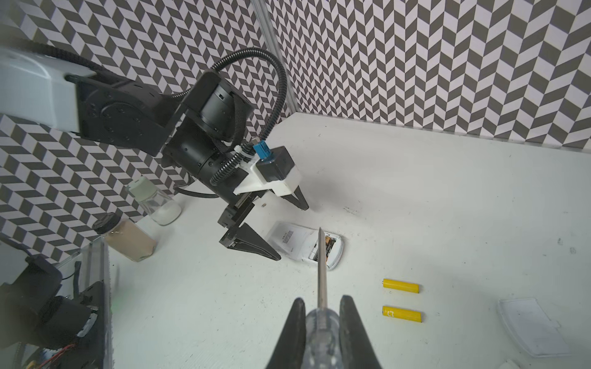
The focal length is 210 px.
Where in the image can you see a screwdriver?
(321,271)

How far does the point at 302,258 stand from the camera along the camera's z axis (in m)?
0.334

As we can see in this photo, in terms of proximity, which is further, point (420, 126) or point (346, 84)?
point (346, 84)

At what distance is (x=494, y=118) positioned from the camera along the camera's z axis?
40.9 cm

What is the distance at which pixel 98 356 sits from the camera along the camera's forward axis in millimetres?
321

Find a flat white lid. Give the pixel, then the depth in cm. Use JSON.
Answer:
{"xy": [531, 326], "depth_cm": 20.7}

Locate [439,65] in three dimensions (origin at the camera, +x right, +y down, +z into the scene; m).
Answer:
(0.252, -0.250, 0.422)

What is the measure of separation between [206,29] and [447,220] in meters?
0.780

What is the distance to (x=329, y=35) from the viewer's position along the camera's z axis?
554 millimetres

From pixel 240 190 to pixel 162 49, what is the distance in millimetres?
562

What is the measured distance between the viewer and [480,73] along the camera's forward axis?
384 mm

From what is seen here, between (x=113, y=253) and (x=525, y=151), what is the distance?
0.911m

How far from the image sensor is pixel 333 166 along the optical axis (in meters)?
0.504

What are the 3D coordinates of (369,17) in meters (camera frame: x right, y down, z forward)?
(0.120, -0.373, 0.461)

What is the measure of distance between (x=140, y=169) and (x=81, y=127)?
0.498 m

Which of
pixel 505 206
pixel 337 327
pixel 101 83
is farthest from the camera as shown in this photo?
pixel 505 206

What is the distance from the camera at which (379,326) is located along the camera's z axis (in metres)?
0.246

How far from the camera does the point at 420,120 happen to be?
51.3 centimetres

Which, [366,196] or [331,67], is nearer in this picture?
[366,196]
